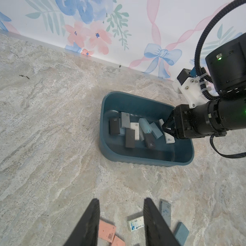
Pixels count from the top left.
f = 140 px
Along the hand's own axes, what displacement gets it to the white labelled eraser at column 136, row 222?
Head 2.8 centimetres to the right, 20.0 centimetres down and 10.1 centimetres forward.
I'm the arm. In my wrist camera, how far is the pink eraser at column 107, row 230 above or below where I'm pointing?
Just 19.0 centimetres down.
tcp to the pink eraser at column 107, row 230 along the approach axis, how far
8.2 centimetres in the pointing direction.
